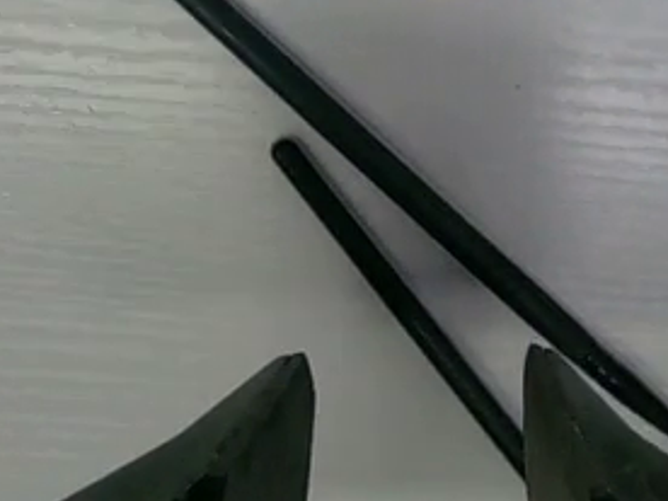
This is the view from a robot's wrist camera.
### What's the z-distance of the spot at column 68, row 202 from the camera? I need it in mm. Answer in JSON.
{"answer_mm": 176}

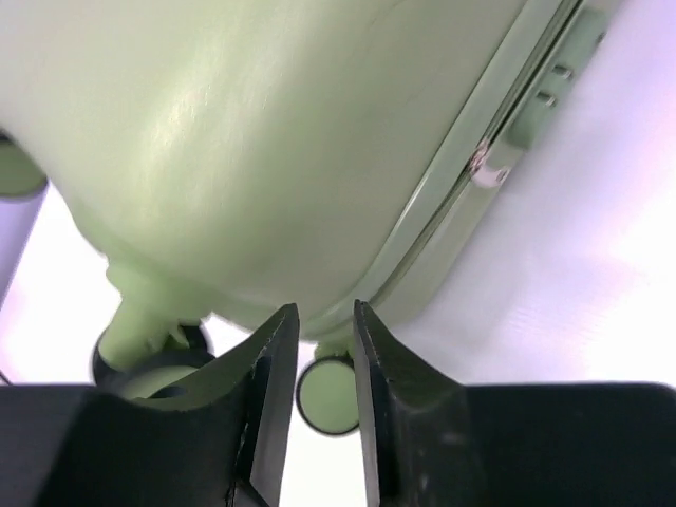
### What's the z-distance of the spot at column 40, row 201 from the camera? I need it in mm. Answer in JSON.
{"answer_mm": 716}

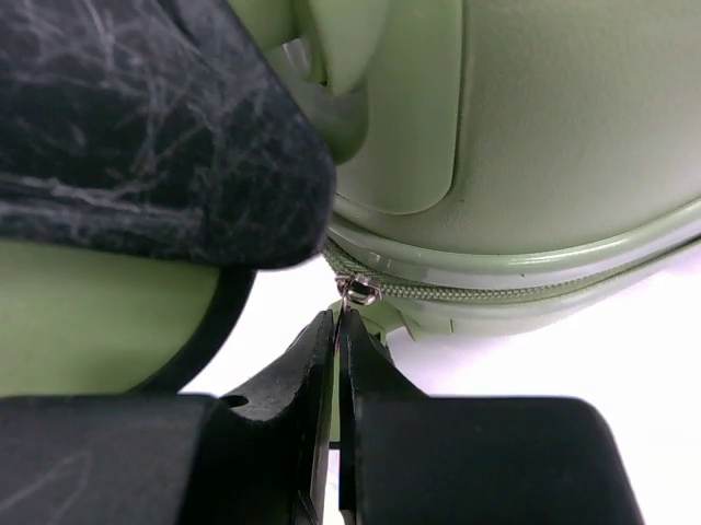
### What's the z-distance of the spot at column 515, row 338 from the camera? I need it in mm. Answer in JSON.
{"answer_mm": 226}

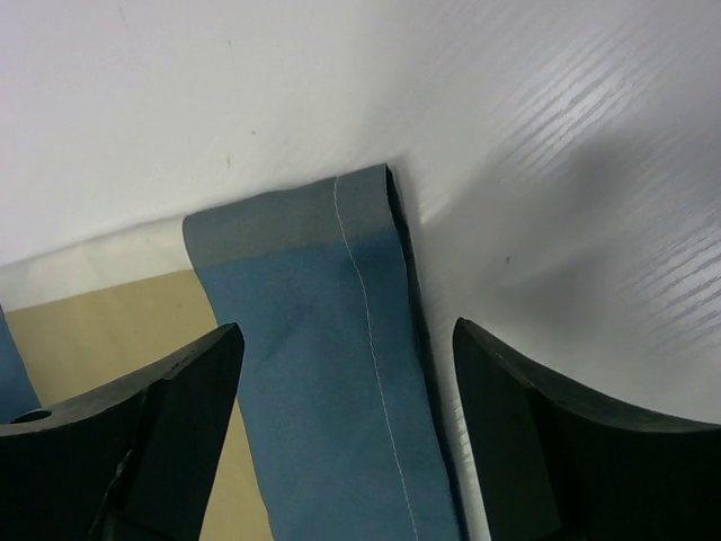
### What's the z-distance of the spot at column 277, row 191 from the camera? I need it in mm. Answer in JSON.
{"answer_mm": 195}

